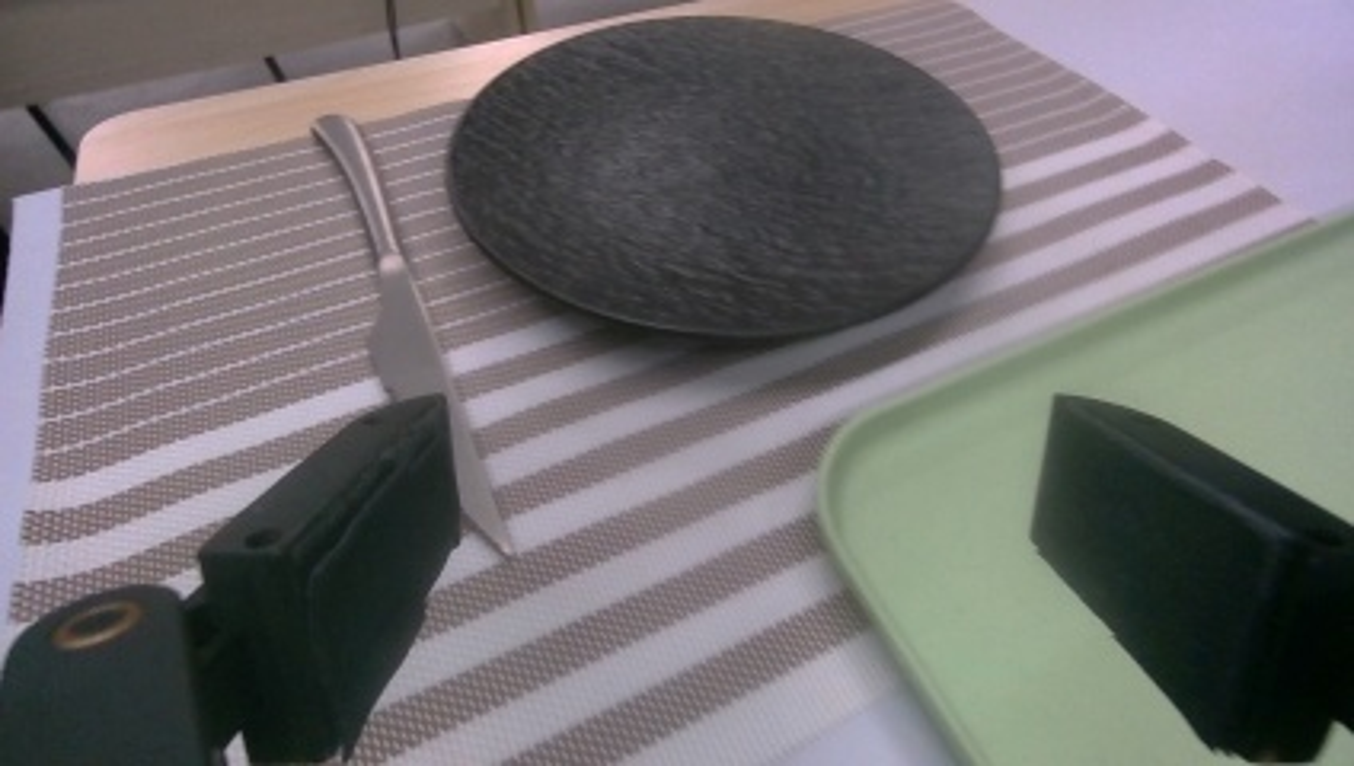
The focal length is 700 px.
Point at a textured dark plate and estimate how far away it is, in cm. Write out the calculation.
Position in the image: (726, 177)
Endpoints: (451, 178), (997, 178)
Size in pixels = 997 - 451 = 546 px
True size ≈ 19.9 cm
Depth = focal length × true size / size in pixels = 700 × 19.9 / 546 = 25.5 cm
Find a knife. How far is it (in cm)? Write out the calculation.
Position in the image: (400, 343)
Endpoints: (369, 353), (428, 331)
Size in pixels = √((428 - 369)² + (353 - 331)²) = 63 px
True size ≈ 2.0 cm
Depth = focal length × true size / size in pixels = 700 × 2.0 / 63 = 22.2 cm
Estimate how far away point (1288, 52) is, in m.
0.366
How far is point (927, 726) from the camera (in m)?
0.161
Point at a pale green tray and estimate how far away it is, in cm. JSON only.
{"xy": [1224, 355], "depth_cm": 22.8}
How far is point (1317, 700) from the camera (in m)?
0.061
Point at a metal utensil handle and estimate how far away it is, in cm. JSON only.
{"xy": [336, 129], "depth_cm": 29.7}
